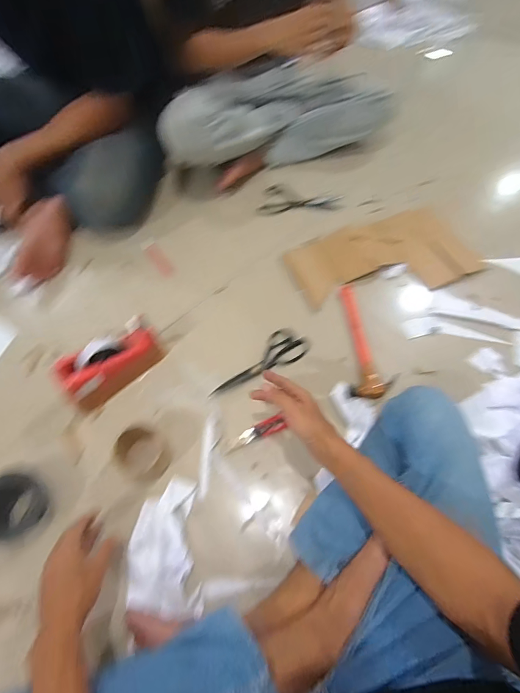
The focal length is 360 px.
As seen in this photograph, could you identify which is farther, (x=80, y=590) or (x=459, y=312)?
(x=459, y=312)

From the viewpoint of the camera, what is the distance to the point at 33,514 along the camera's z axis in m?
0.569

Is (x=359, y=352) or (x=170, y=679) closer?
(x=170, y=679)

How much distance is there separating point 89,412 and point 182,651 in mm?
412

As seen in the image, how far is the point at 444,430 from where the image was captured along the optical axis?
1.748 feet

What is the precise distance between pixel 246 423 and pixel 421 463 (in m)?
0.303

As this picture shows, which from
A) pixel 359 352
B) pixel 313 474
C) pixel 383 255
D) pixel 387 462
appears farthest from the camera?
pixel 383 255

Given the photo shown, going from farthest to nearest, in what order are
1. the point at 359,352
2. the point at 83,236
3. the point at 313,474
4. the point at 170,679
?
the point at 83,236 > the point at 359,352 > the point at 313,474 > the point at 170,679

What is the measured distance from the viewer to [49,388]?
0.748 m

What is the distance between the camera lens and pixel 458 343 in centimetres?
74.6

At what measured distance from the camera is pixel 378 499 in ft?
1.461

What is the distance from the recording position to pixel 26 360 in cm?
74.8

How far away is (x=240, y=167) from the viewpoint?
1.037m

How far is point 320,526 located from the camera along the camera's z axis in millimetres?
526

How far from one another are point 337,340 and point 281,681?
55.2cm

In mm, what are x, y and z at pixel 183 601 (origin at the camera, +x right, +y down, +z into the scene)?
(-114, 379, 529)

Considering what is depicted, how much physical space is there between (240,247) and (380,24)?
1.538 m

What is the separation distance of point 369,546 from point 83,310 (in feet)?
2.400

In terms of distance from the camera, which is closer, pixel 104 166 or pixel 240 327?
pixel 240 327

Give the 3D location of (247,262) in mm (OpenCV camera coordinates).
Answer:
(-33, -220, 930)

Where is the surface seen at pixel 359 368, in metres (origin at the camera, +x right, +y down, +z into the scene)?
(0.201, 0.044, 0.724)

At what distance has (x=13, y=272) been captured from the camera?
0.874 m

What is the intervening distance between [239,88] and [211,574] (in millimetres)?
1178
